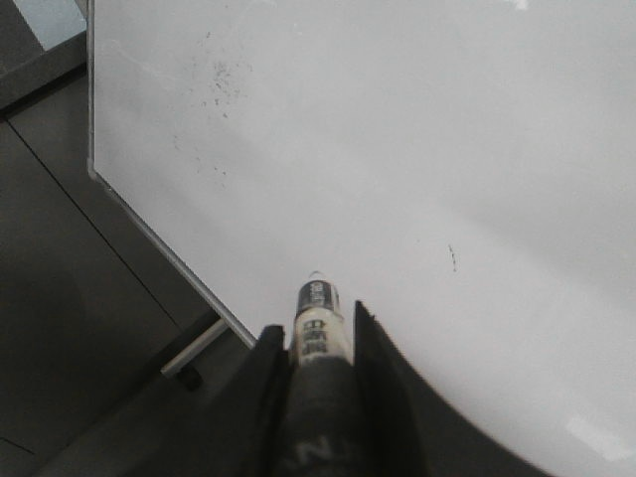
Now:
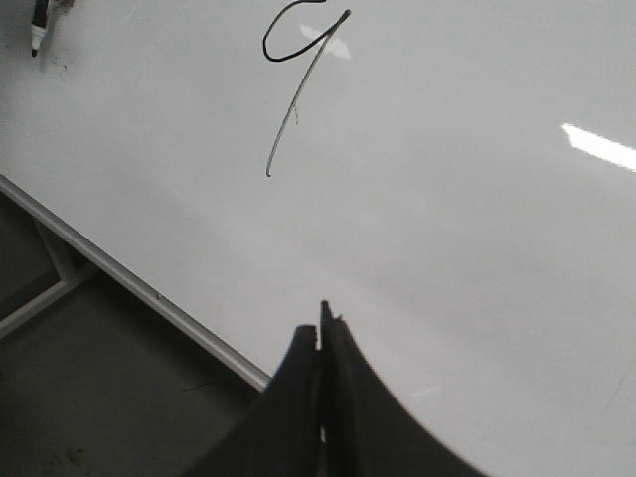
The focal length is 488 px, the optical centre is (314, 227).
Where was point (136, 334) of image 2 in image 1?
hidden
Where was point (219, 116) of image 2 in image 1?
[367, 246]
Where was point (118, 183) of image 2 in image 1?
[274, 291]
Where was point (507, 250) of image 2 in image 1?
out of view
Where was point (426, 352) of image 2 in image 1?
out of view
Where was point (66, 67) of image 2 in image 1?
[222, 173]
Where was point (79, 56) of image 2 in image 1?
[232, 165]
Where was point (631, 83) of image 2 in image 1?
out of view
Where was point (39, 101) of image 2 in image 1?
[203, 202]
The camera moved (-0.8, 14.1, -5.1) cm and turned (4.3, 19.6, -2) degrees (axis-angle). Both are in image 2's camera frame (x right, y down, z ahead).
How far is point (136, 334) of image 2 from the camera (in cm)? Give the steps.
Match in image 1: hidden, so can't triangulate
Estimated depth ≈ 117.4 cm
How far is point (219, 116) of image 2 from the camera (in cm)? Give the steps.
Match in image 1: (367, 246)
Lens distortion: small
Corrected for the turn = (367, 246) rotated by (-4.3, -19.6, 2) degrees = (196, 283)
Parallax in y = 283 − 116 = 167 px
Pixels from centre = 283 − 227 = 56 px
Depth = (focal length × move down − pixels from centre × move ahead) / parallax = (488 × 14.1 − 56 × (-5.1)) / 167 = (6880.8 − (-285.6)) / 167 = 7166.4 / 167 = 42.9 cm
